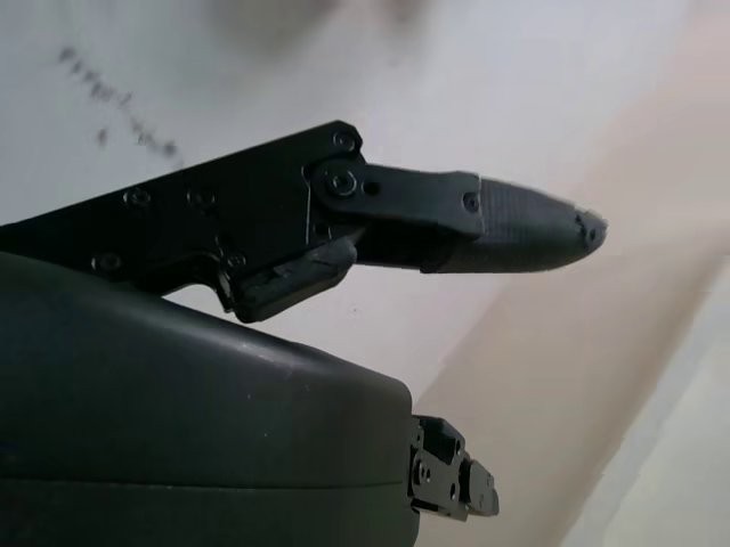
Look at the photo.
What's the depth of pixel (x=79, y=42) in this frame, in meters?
0.161 meters.
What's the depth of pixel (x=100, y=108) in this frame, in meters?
0.173 meters.
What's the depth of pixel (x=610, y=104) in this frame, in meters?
0.607 meters.
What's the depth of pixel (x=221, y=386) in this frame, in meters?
0.061 meters.
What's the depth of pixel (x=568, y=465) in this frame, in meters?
0.491 meters.
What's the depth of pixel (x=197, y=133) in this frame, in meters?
0.208 meters.
